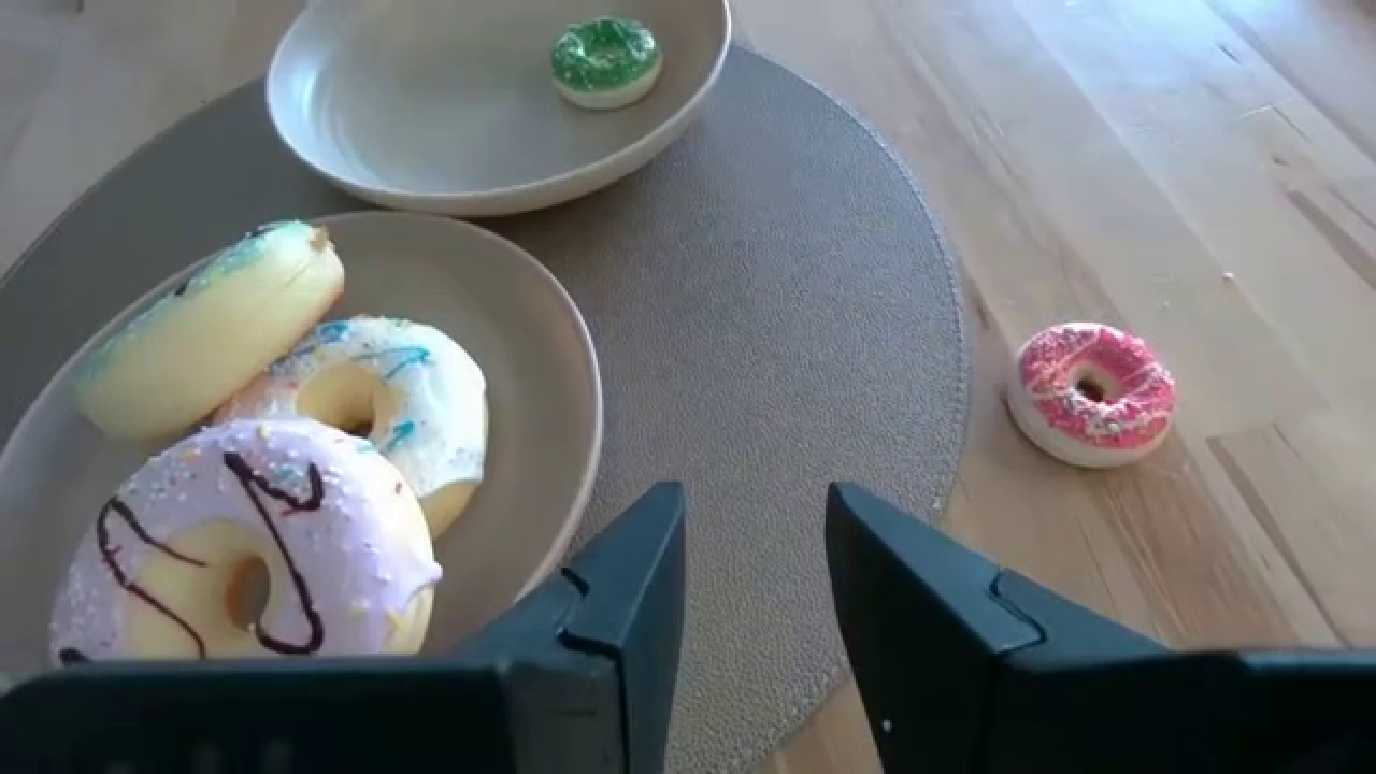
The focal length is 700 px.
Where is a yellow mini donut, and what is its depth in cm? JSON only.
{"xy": [218, 330], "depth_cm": 18.6}
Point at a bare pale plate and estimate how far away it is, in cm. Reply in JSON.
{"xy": [418, 108], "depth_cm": 31.2}
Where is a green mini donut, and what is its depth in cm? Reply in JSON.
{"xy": [605, 61], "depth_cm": 29.8}
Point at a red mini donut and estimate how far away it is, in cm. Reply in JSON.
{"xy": [1091, 390], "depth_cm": 21.5}
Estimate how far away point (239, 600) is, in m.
0.162
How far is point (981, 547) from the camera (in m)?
0.202
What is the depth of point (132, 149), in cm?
32.1
